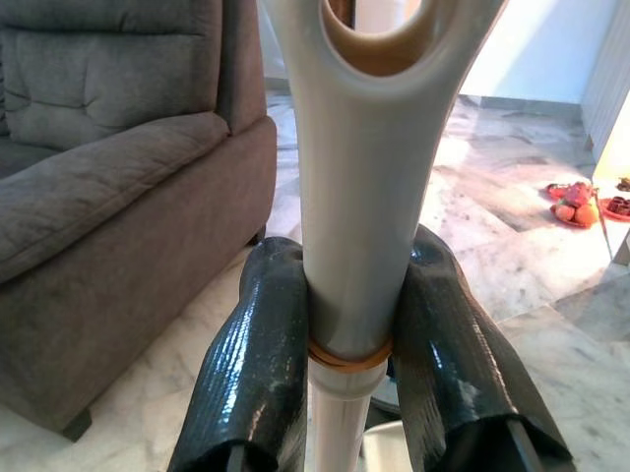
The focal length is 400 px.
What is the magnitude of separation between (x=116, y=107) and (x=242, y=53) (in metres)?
0.33

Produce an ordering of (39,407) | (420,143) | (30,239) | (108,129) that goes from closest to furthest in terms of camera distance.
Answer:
1. (420,143)
2. (30,239)
3. (39,407)
4. (108,129)

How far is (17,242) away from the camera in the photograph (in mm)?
612

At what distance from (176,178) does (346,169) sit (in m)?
0.88

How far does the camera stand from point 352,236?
67mm

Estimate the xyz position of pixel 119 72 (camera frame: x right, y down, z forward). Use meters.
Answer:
(-0.460, -0.376, 0.930)

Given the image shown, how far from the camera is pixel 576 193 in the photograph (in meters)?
1.48

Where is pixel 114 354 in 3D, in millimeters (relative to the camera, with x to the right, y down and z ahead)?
(-429, 254, 847)

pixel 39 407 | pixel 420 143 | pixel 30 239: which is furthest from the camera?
pixel 39 407

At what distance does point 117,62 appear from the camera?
0.93m

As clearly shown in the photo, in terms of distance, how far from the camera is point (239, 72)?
101.6 cm

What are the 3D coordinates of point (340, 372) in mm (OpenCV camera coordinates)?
(5, 31, 90)

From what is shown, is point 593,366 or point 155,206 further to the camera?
point 593,366

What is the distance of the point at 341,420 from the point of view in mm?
117

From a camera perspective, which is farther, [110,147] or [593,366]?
[593,366]

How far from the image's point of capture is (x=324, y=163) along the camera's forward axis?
0.06 meters

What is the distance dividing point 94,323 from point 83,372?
0.10 metres

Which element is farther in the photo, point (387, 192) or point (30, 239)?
point (30, 239)

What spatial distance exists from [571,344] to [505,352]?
1181 mm

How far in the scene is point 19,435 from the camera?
88.6 cm

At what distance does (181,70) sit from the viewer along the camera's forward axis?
90.3 cm

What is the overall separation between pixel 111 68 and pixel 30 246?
51.2cm

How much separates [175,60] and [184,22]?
0.270ft
